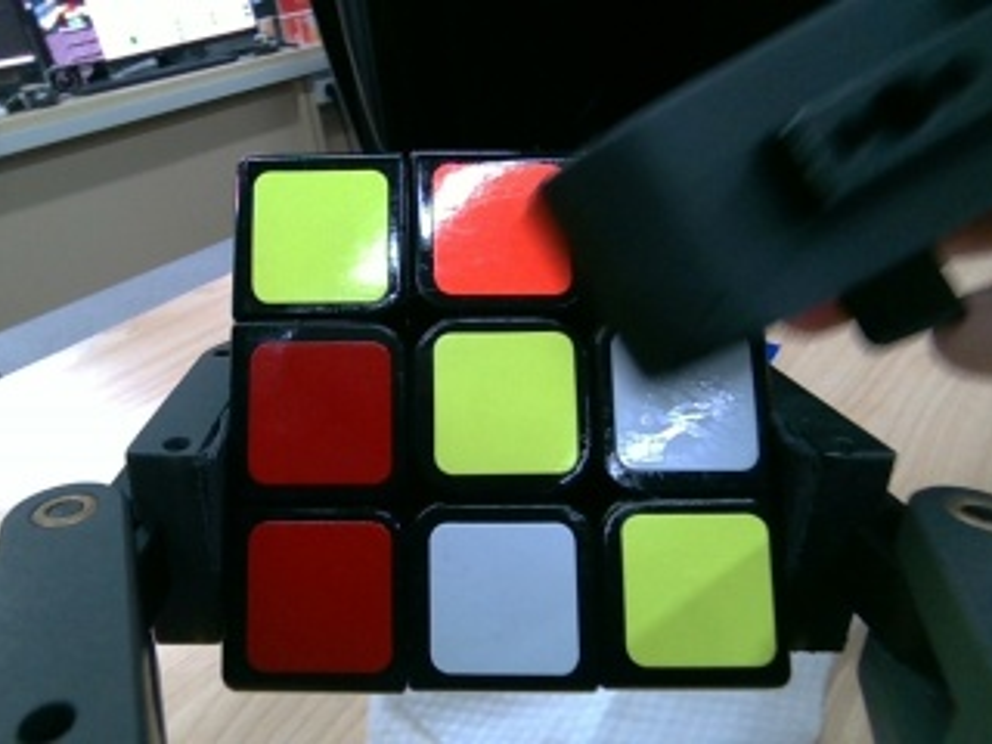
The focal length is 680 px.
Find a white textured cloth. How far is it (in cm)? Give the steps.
Location: (692, 714)
Opposite edges: (373, 699), (823, 699)
Size in pixels = 823 - 373 = 450 px
True size: about 12.8 cm
Distance from the camera = focal length * true size / size in pixels = 680 * 12.8 / 450 = 19.3 cm
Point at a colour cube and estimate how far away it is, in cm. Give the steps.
Location: (500, 503)
Opposite edges: (230, 421), (764, 421)
Size in pixels = 764 - 230 = 534 px
True size: about 6.0 cm
Distance from the camera = focal length * true size / size in pixels = 680 * 6.0 / 534 = 7.6 cm
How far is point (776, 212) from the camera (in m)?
0.062
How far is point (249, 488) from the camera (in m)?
0.077
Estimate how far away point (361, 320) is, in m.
0.079
